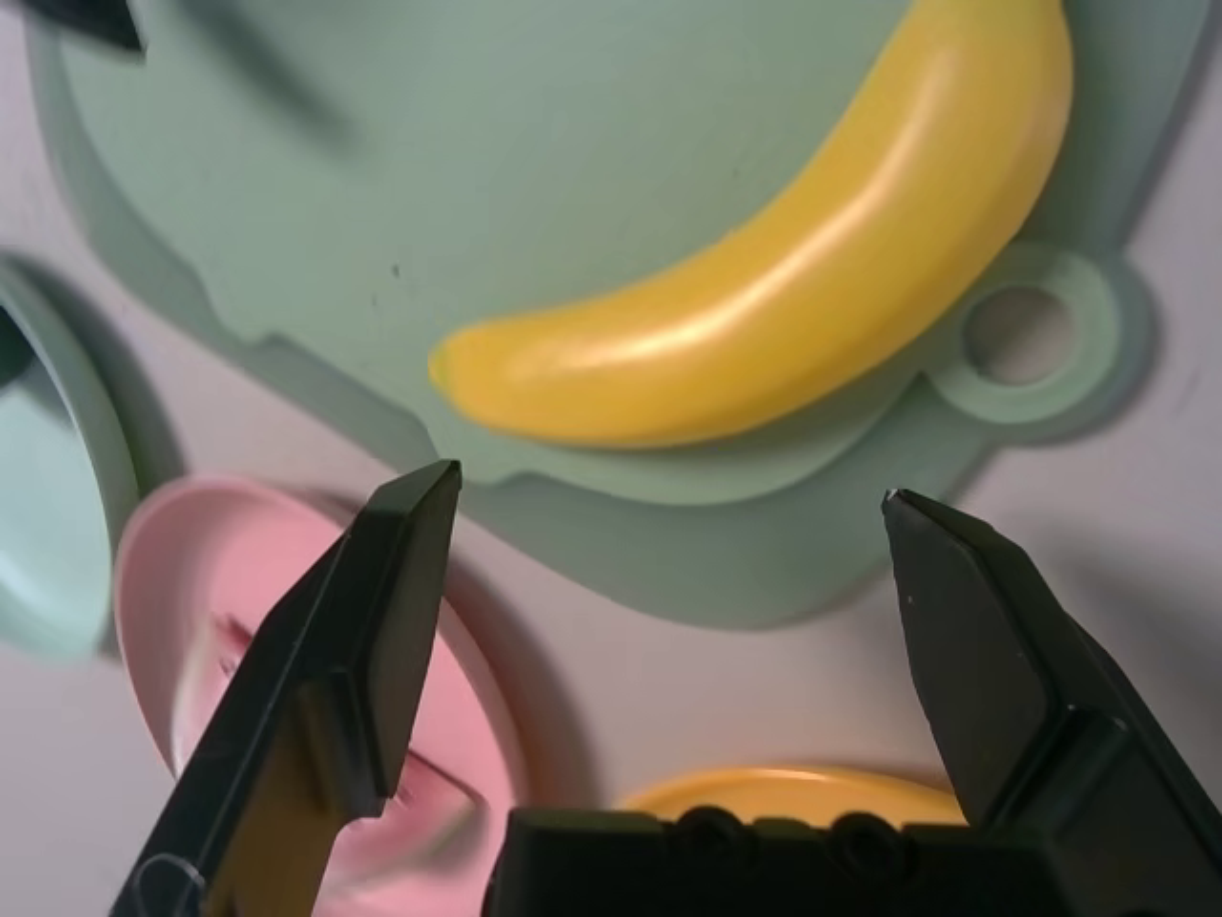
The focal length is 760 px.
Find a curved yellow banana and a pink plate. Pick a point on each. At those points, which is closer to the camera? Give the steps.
Curved yellow banana: at (927, 176), depth ≈ 12.3 cm
Pink plate: at (214, 549), depth ≈ 29.8 cm
Depths: 12.3 < 29.8
Closer: curved yellow banana
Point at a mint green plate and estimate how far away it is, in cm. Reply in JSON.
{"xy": [566, 148], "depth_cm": 19.0}
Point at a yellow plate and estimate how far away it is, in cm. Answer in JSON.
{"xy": [816, 797], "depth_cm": 19.6}
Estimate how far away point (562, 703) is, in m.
0.247
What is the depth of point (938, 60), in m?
0.119
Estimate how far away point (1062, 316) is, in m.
0.147
